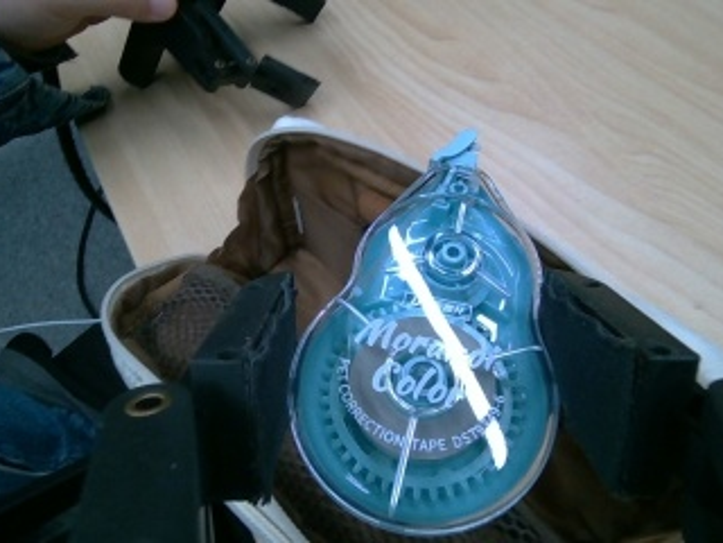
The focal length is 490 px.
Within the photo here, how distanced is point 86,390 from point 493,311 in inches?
12.30

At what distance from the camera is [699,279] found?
0.779ft

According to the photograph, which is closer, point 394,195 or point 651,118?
point 394,195

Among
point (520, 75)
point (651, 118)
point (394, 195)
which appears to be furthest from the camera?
point (520, 75)

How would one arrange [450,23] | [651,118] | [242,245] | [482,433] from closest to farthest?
1. [482,433]
2. [242,245]
3. [651,118]
4. [450,23]

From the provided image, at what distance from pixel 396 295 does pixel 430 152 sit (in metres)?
0.222

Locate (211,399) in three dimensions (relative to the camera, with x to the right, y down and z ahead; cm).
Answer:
(-2.1, 1.8, 6.9)

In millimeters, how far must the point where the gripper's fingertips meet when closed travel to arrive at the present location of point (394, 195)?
72

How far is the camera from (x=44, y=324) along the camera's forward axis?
1076 mm

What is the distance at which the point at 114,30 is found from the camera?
407mm

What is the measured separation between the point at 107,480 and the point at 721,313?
0.266 m

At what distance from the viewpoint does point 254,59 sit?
29.6 centimetres

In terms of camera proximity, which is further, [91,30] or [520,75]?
[91,30]

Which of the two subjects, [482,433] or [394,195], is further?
[394,195]

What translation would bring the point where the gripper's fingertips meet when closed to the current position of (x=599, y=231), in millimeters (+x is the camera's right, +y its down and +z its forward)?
(115, -28, 145)

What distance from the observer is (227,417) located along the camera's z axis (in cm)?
7.0

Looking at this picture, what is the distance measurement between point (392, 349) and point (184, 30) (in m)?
0.277

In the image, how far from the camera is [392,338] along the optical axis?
9.2 cm

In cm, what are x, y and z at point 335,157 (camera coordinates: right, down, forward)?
(-1.0, -4.4, 18.8)

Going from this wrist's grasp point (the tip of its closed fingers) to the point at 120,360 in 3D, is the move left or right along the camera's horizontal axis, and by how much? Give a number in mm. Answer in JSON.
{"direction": "left", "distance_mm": 94}

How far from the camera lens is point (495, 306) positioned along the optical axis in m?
0.093

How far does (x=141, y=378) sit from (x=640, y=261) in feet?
0.769

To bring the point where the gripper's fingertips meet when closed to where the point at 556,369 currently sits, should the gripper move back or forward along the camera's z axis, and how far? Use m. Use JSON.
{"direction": "back", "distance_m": 0.023}

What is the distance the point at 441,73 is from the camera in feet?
1.074

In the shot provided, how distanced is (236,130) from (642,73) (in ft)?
0.869

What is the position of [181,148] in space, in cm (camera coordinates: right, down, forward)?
(-12.1, -8.3, 33.5)

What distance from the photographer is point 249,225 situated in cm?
23.9
